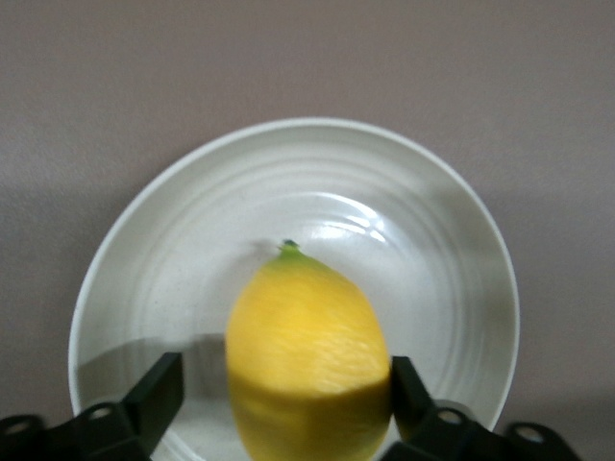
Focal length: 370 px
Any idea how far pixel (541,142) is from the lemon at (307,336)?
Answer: around 17.4 centimeters
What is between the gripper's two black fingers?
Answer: A yellow lemon
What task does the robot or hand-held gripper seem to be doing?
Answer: Picking up or placing fruit on a plate
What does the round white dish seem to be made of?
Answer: Glazed ceramic, or something similar
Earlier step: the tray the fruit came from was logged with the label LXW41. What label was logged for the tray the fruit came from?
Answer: The tray was logged with the label LXW41.
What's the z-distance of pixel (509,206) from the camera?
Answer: around 20.2 centimeters
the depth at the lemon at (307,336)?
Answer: around 12.2 centimeters
